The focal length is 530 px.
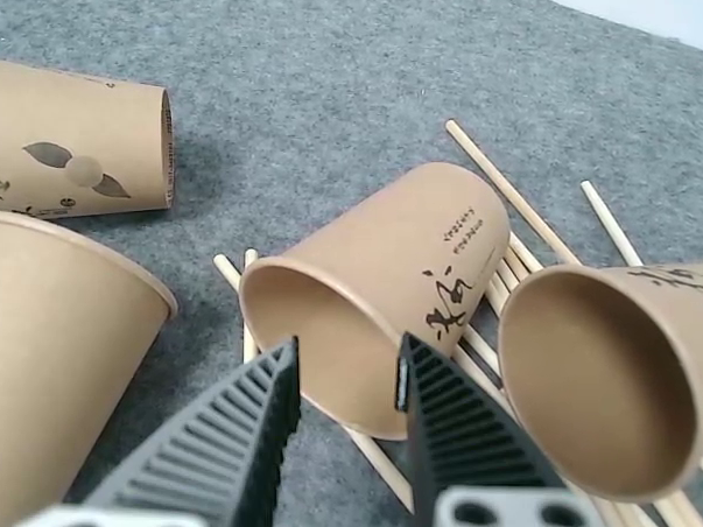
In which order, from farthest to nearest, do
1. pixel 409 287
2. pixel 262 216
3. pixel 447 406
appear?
pixel 262 216, pixel 409 287, pixel 447 406

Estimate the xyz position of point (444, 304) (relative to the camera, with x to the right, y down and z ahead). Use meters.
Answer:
(0.027, 0.012, 0.153)

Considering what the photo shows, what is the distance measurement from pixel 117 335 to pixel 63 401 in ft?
0.07

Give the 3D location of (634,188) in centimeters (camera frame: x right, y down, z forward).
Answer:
(14.2, -3.8, 26.9)

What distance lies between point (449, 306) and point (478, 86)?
0.611 ft

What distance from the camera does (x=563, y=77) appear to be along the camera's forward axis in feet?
1.02

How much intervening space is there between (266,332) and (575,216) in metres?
0.17

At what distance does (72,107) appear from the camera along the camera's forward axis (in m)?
0.18

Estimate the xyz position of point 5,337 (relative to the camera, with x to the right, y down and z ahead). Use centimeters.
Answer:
(-8.3, 1.8, 12.7)

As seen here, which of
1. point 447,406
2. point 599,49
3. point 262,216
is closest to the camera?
point 447,406

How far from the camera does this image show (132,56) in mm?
283

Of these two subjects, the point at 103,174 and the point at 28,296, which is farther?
the point at 103,174

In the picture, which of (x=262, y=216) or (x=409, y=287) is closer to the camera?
(x=409, y=287)

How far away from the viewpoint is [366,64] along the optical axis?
297 mm

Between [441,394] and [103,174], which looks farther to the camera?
[103,174]

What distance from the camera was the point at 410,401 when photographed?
10.6 centimetres

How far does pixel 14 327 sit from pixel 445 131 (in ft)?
0.71

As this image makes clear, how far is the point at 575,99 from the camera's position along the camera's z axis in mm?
302

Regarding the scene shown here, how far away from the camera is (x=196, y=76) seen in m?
0.28

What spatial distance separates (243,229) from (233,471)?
152mm

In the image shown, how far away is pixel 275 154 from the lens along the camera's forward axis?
0.25 m

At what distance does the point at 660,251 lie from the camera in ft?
0.82

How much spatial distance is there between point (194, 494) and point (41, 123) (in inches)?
5.94
